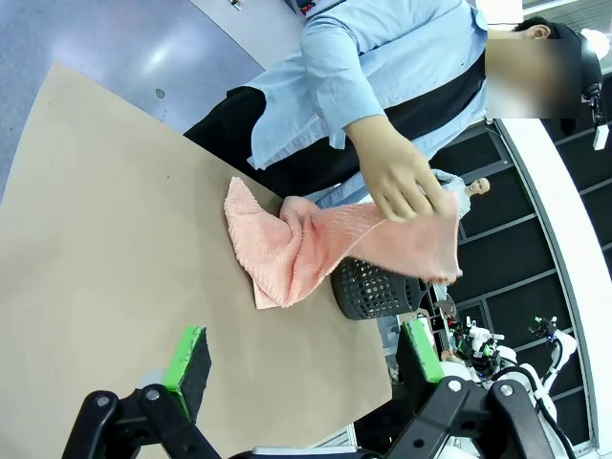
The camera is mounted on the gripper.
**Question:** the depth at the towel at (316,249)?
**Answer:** 0.731 meters

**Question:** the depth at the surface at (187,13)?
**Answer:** 2.476 meters

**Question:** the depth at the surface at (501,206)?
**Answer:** 4.576 meters

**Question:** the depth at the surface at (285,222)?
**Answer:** 0.762 meters

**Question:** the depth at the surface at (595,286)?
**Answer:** 3.281 meters

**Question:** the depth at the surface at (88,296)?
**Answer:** 0.344 meters

